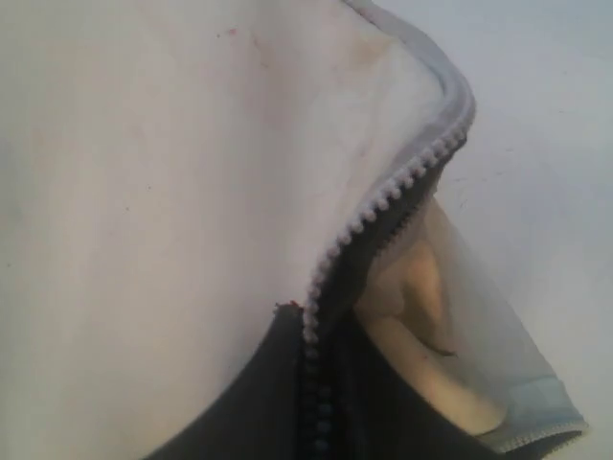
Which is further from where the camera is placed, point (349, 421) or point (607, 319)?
point (607, 319)

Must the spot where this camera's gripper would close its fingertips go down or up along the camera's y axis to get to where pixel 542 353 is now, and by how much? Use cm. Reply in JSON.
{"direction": "down", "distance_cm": 7.2}

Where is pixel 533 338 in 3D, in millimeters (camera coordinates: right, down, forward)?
(166, 94, 345)

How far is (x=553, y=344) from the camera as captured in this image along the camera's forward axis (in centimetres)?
34.6

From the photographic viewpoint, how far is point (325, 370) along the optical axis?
88 mm

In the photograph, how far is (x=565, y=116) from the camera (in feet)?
1.38

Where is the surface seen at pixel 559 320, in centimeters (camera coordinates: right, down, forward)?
(18.9, 8.3, 35.4)

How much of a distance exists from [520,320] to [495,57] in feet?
0.78

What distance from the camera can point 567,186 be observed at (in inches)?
15.55

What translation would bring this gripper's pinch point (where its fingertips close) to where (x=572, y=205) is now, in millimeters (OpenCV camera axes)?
(217, -35, 270)

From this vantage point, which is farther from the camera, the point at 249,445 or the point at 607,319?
the point at 607,319

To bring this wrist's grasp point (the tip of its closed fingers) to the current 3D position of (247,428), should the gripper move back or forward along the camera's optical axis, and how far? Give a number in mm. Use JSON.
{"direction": "back", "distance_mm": 52}

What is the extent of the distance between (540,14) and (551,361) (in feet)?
1.06

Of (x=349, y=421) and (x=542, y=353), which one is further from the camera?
(x=542, y=353)

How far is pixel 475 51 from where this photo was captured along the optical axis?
1.436 ft

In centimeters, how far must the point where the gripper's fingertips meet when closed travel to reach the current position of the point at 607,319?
33.5

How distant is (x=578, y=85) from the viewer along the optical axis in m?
0.44

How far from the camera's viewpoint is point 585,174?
0.40 meters

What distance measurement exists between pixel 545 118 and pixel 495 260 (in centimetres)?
14.6

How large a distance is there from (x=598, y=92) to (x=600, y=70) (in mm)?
26

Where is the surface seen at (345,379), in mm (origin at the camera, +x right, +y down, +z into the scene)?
(7, 29, 82)

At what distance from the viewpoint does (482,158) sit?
392 millimetres

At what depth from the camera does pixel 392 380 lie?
0.08 meters

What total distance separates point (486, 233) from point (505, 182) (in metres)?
0.05
